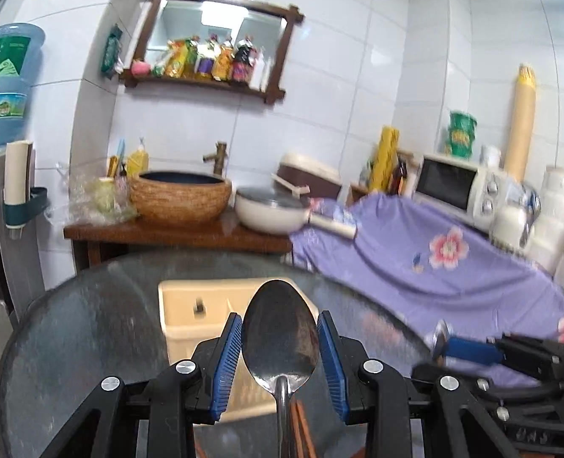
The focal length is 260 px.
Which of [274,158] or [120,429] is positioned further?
[274,158]

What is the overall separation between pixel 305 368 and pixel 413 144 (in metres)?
1.416

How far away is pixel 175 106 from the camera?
1.019 m

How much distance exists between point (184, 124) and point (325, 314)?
1.179m

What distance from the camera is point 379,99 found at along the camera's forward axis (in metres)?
1.311

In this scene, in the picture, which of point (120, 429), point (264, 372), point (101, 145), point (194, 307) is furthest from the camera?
point (101, 145)

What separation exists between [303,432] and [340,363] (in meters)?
0.250

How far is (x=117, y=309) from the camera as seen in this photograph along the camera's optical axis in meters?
0.378

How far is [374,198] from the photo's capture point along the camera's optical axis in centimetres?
120.0

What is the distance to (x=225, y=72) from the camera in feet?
3.153

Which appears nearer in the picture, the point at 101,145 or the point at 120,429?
the point at 120,429

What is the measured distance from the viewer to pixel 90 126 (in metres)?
0.714

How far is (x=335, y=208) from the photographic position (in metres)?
0.983

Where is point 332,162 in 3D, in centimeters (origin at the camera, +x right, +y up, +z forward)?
(27.4, 36.1, 136.1)

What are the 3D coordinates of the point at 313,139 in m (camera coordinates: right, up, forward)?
(0.162, 0.465, 1.284)

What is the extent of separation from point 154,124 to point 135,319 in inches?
37.78

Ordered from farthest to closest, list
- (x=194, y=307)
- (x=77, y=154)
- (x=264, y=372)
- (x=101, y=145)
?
(x=101, y=145) → (x=77, y=154) → (x=194, y=307) → (x=264, y=372)

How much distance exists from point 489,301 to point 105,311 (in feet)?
3.146

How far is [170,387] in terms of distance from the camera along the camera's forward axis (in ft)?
0.206

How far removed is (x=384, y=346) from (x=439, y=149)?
1096mm

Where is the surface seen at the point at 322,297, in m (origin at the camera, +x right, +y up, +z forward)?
(0.095, -0.158, 0.580)

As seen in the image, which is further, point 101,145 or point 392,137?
point 392,137

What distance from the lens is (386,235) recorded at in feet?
3.244
